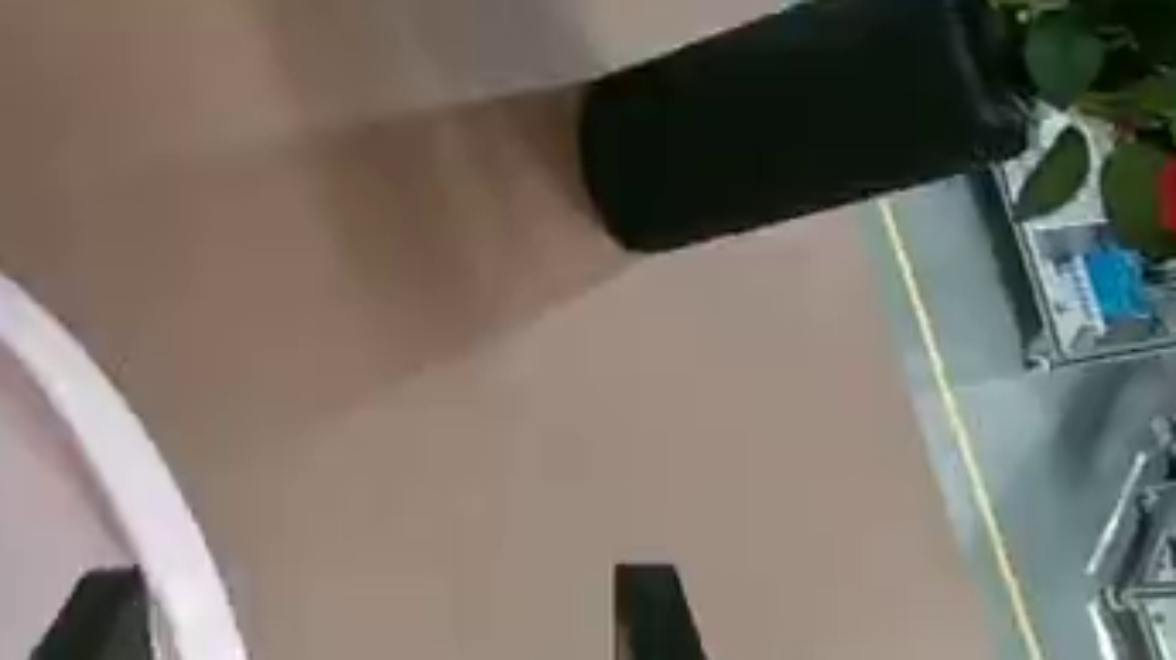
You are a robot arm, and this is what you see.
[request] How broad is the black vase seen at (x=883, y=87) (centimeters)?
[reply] 9
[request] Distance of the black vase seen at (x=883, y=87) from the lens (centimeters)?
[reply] 55
